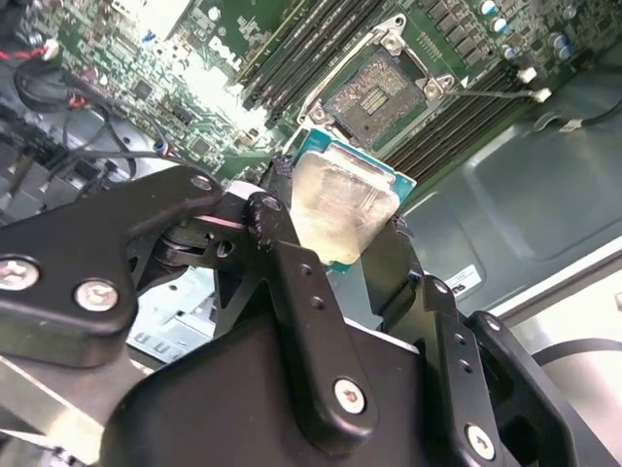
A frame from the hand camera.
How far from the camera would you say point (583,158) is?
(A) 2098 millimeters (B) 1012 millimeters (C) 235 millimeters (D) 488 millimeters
(C) 235 millimeters
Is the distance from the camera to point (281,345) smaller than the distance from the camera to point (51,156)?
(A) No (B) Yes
(B) Yes
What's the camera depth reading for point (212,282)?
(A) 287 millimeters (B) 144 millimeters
(A) 287 millimeters
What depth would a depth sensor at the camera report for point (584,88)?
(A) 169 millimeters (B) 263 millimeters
(B) 263 millimeters
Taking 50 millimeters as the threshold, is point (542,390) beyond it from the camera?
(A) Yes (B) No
(A) Yes
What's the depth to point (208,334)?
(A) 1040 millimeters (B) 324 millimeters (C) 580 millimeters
(B) 324 millimeters
